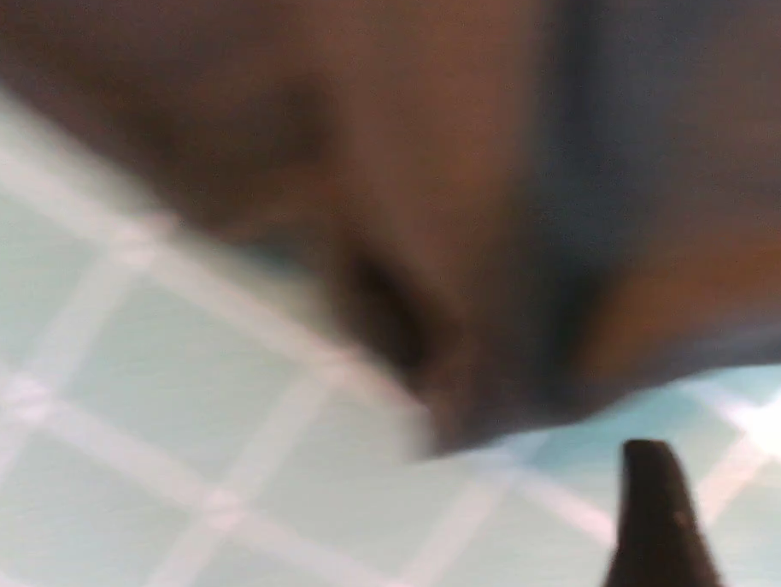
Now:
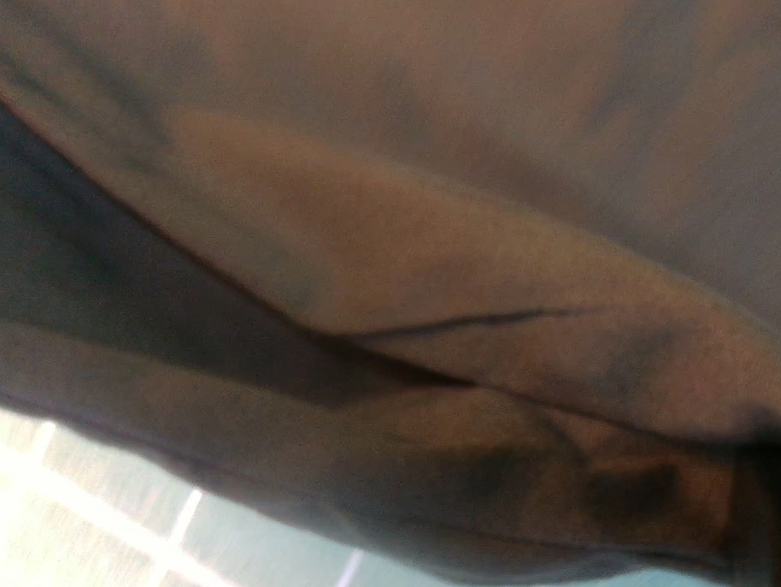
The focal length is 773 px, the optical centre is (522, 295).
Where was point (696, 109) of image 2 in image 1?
out of view
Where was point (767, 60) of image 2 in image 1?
out of view
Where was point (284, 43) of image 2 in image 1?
out of view
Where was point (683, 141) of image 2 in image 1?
out of view
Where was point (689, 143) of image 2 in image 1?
out of view
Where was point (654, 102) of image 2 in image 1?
out of view
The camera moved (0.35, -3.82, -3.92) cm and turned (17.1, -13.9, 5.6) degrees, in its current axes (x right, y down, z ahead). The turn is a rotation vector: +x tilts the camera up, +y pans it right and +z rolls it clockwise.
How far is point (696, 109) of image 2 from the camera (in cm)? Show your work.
Match in image 1: out of view, so can't triangulate
Estimated depth ≈ 18.5 cm
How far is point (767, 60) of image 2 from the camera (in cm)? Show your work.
Match in image 1: out of view, so can't triangulate
Estimated depth ≈ 18.5 cm
